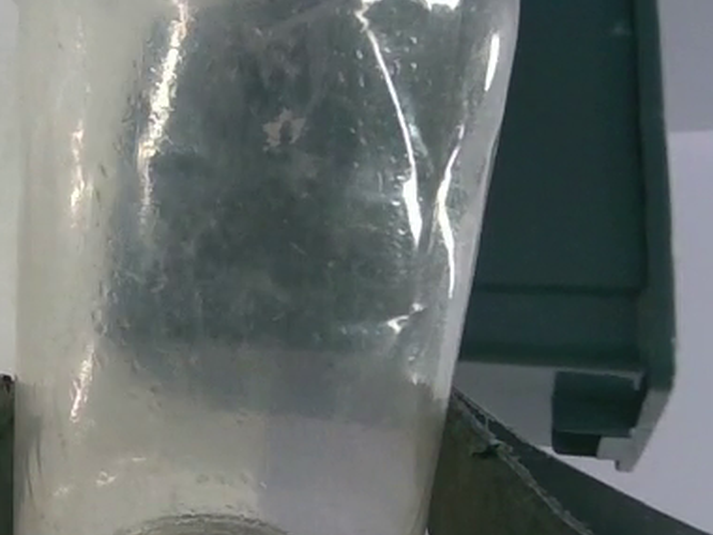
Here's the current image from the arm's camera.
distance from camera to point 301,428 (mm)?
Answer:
116 millimeters
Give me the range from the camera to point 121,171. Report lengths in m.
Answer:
0.109 meters
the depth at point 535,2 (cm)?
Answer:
51.3 centimeters
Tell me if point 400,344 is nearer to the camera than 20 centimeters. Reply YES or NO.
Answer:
YES
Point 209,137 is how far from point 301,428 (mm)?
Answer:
43 millimeters
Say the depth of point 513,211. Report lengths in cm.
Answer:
45.9 centimeters
